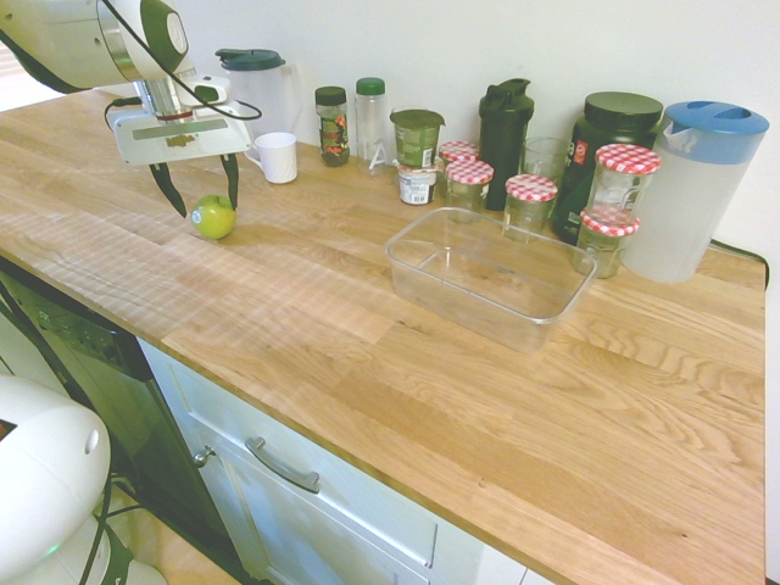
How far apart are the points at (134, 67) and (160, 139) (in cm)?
16.2
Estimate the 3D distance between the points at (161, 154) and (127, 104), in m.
0.080
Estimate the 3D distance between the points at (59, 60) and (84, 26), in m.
0.050
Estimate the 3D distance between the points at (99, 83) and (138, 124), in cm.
12.3
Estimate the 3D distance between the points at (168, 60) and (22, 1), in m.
0.143
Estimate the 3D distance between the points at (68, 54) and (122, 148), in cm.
18.8
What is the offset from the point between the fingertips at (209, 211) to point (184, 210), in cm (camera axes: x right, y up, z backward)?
-3.9, 0.1, 0.5
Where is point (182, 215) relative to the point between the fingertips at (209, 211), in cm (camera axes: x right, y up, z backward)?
-4.0, -0.8, 1.3
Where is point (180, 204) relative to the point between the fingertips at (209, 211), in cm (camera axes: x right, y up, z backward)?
-4.0, 0.9, 1.8
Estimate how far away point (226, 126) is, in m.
0.726
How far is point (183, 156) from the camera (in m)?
0.744
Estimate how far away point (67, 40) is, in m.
0.543
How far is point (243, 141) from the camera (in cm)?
74.1
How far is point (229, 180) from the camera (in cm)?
78.0
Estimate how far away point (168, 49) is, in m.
0.577
